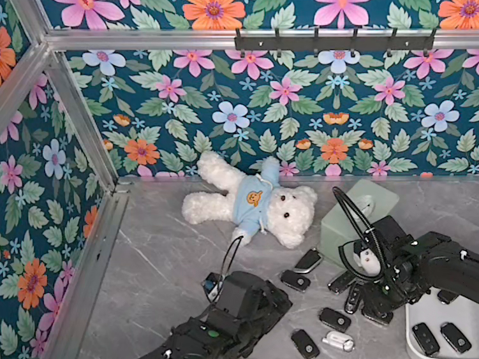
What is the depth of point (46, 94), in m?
0.995
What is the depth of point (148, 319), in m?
0.978
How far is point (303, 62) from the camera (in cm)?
100.9
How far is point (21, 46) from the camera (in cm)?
90.6
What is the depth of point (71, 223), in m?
1.102
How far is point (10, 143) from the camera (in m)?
0.884
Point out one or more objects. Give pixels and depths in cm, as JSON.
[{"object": "black VW key front", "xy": [307, 349], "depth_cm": 91.9}, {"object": "white key fob with tag", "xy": [346, 342], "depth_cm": 93.1}, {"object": "black silver flip key", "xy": [312, 259], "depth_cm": 104.7}, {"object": "black hook rail", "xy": [356, 43], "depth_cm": 93.4}, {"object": "white teddy bear blue shirt", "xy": [259, 204], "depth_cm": 106.7}]
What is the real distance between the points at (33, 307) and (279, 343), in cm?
51.0
